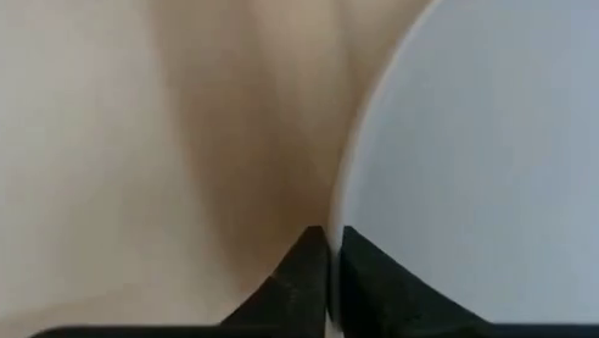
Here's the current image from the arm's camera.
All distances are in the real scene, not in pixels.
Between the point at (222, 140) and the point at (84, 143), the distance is 4 centimetres.
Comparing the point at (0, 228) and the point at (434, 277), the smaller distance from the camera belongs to the point at (0, 228).
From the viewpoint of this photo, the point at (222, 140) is 11 centimetres away.
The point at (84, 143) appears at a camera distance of 10 centimetres.
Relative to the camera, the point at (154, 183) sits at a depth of 11 centimetres.
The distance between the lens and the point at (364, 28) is 11 centimetres.
